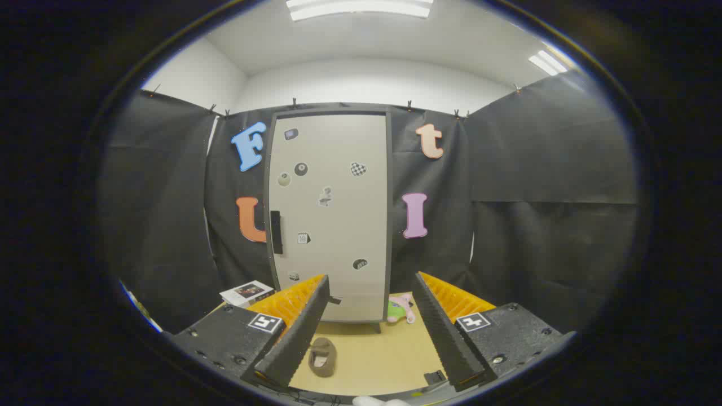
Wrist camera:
The camera is separated from pixel (403, 76) by 112.6 centimeters.
The distance separating pixel (377, 197) and pixel (403, 76) is roughly 140.3 centimeters.
Measured point to point, pixel (393, 347) and pixel (493, 260) are 75.8 centimeters apart.
